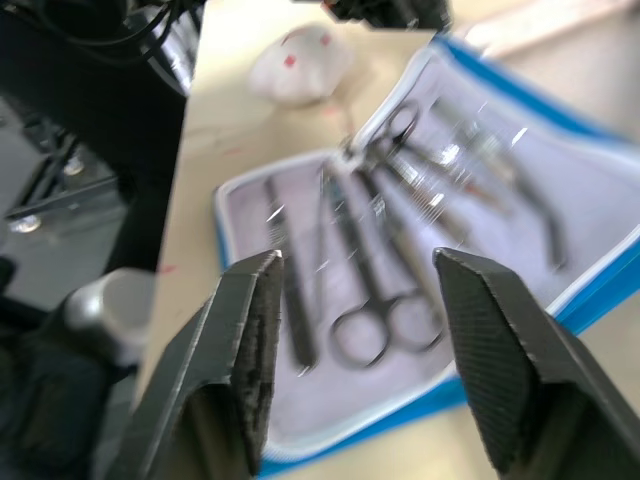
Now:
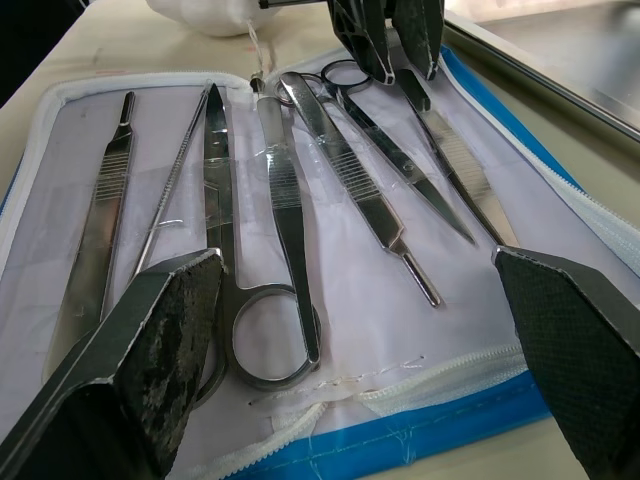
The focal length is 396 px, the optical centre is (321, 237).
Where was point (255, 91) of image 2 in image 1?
[348, 156]
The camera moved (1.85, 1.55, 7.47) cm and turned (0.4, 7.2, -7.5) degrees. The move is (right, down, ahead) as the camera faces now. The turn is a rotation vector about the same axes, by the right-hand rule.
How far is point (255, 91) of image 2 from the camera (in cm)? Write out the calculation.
Match in image 1: (348, 156)
Lens distortion: small
Without the rotation = (348, 156) rotated by (-0.4, -7.2, 7.5) degrees = (308, 160)
Parallax in y = 160 − 91 = 69 px
Pixels from centre = 160 − 237 = -77 px
Depth = (focal length × move down − pixels from centre × move ahead) ÷ parallax = (396 × 1.55 − (-77) × 7.47) ÷ 69 = (613.8 − (-575.19)) ÷ 69 = 1188.99 ÷ 69 = 17.2 cm
